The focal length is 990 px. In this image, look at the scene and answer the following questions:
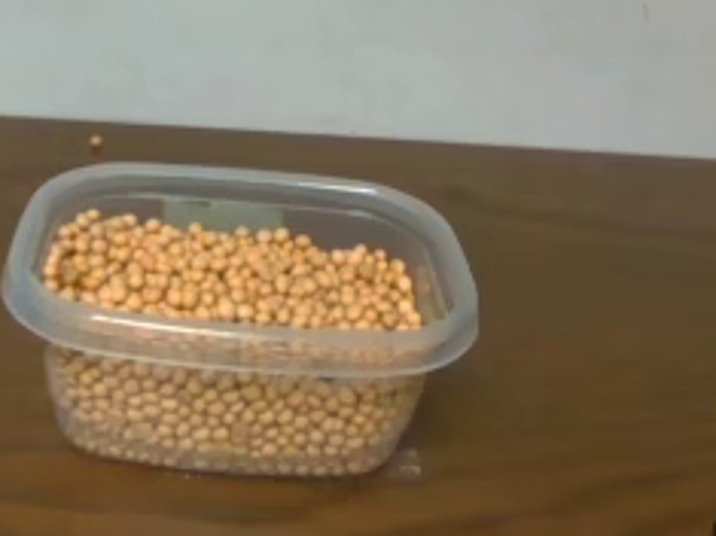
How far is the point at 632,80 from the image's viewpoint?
25.85 inches

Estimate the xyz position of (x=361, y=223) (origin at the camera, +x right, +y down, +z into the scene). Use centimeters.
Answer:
(0.0, -1.8, 40.2)

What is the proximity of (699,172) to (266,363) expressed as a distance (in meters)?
0.442

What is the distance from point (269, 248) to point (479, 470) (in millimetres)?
115

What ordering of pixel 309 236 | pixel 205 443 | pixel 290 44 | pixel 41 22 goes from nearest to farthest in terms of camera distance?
pixel 205 443, pixel 309 236, pixel 41 22, pixel 290 44

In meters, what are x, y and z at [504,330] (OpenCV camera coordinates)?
(0.064, 0.029, 0.467)

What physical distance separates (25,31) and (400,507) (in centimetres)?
37.4

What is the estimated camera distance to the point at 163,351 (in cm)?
30.3

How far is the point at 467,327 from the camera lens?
12.91 inches

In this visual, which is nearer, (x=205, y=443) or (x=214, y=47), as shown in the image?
(x=205, y=443)

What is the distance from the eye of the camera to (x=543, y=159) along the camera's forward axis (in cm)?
64.7

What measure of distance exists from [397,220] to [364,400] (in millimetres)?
92

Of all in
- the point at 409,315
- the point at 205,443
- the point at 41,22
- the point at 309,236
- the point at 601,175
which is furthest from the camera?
the point at 601,175

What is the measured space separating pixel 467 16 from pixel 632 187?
0.467ft

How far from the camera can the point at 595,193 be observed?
616mm

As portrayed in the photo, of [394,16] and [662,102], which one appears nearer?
[394,16]

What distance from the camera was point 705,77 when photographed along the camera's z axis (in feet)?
2.182

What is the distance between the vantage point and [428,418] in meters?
0.401

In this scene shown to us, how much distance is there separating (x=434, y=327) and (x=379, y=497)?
0.239ft

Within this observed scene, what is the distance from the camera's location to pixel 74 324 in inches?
11.77

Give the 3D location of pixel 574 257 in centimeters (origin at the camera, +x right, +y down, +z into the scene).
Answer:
(10.9, -0.5, 54.1)

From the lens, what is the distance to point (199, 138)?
1.970 ft
